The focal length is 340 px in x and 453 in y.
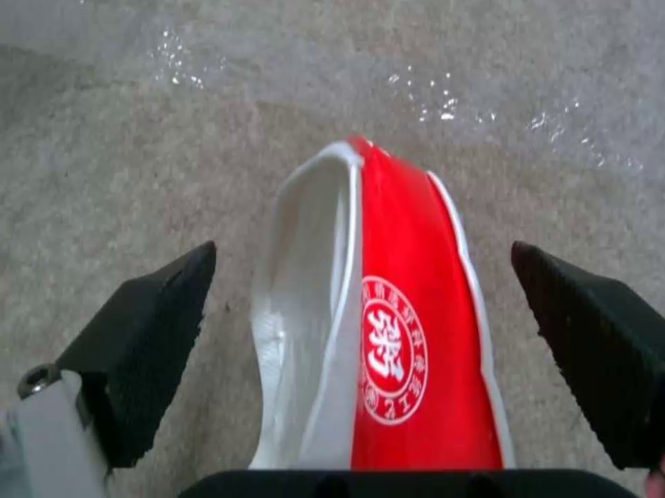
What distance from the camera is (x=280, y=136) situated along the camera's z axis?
0.207 metres

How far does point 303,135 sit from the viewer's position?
20.7cm

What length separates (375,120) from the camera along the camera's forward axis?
0.686ft

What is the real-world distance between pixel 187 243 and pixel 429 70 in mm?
171

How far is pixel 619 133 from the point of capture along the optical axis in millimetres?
199

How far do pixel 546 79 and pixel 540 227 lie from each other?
8.4cm

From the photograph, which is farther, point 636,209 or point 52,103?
point 52,103

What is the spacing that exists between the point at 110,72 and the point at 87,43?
33 millimetres

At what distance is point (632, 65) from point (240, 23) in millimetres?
262

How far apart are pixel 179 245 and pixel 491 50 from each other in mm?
217

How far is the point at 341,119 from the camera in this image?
210mm

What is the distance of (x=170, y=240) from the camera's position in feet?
0.611

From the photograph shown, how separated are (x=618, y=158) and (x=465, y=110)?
8.7 centimetres

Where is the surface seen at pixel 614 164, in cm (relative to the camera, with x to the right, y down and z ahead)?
(16.1, -3.4, 19.2)

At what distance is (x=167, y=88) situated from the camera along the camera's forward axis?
22.5cm

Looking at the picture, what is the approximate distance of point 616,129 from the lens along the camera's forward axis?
0.656 feet

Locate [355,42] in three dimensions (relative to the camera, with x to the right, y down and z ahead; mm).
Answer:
(15, -104, 234)

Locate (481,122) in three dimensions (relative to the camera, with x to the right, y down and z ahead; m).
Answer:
(0.091, -0.056, 0.208)

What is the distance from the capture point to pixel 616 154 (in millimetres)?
194

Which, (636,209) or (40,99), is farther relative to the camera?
(40,99)
